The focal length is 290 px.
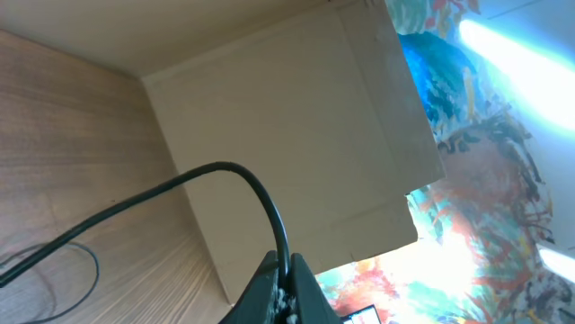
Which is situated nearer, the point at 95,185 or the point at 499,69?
the point at 95,185

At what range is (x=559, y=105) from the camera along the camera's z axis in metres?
2.103

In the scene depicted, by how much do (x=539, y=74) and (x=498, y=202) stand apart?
3.676 feet

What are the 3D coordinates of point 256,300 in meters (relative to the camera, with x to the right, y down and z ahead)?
(-0.007, 0.029, 0.062)

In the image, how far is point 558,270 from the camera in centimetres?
258.6

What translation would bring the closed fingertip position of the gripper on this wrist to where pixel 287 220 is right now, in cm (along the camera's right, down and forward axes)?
(-0.2, 14.4, 80.0)

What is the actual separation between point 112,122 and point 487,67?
2839 millimetres

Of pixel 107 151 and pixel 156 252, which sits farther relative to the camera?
pixel 156 252

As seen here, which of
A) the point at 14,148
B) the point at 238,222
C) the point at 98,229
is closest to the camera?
the point at 14,148

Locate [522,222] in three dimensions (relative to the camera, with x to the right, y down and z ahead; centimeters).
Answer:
(208.8, 53.3, 256.8)

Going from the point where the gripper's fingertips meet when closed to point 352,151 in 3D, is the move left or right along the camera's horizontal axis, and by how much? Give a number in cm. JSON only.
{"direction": "right", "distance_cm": 19.1}

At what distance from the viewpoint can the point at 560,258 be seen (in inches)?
101.29

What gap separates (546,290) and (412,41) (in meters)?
2.528

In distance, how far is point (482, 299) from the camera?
2667 mm

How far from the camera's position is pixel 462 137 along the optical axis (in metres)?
2.523

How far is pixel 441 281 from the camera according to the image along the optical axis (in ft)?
8.803

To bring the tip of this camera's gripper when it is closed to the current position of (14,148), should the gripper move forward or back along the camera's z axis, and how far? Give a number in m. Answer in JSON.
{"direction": "forward", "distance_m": 0.342}

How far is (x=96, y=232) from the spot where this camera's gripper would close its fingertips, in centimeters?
56.6

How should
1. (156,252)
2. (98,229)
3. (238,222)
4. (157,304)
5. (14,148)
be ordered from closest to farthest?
(14,148)
(98,229)
(157,304)
(156,252)
(238,222)

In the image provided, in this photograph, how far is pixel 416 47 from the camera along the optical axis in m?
2.462

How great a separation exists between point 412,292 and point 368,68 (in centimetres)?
257.8

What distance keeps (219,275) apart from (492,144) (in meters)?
2.598

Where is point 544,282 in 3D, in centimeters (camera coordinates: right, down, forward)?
(231.7, 107.5, 260.4)

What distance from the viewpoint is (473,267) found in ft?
8.676

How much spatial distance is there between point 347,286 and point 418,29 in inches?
94.14

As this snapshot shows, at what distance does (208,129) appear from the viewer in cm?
89.1
